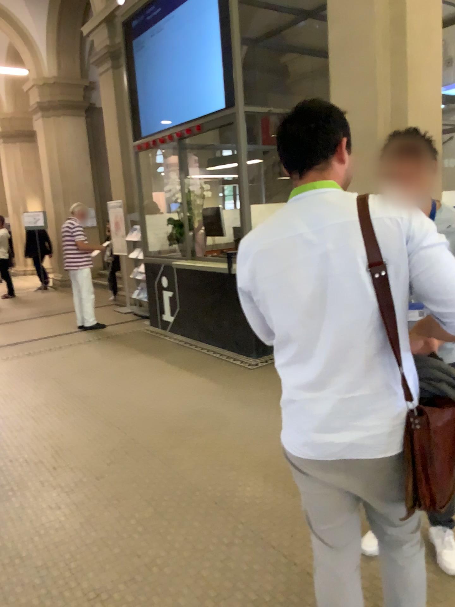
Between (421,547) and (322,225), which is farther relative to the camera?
(421,547)

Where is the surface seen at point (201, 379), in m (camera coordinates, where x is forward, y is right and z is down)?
(4.68, -0.25, 0.73)

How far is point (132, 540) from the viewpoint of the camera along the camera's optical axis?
2406mm

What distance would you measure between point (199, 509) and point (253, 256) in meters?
1.78

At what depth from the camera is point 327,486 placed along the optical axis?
55.9 inches

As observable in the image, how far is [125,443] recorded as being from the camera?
11.3 ft

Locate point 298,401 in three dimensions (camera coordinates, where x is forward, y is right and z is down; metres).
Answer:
(1.36, 0.19, 0.27)

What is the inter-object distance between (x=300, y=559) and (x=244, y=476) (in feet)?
2.54

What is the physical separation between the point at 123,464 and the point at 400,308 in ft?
8.03

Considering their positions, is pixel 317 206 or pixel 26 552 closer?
pixel 317 206

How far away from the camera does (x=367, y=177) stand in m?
4.63

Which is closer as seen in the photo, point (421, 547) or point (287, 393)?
point (287, 393)

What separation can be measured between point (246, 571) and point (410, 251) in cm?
165

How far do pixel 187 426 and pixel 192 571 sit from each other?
1.52 metres

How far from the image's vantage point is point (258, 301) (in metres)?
1.37

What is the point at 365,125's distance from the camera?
4504 mm

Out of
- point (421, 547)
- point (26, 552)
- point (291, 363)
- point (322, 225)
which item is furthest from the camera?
point (26, 552)

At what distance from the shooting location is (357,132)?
4508 mm

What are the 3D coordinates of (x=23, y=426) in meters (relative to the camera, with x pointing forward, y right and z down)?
(3.83, -1.57, 0.96)

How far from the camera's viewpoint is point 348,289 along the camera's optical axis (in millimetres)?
1211

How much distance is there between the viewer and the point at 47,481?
3029 mm

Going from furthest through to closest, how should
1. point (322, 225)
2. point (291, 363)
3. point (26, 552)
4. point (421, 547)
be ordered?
1. point (26, 552)
2. point (421, 547)
3. point (291, 363)
4. point (322, 225)

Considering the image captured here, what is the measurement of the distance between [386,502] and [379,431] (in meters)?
0.30
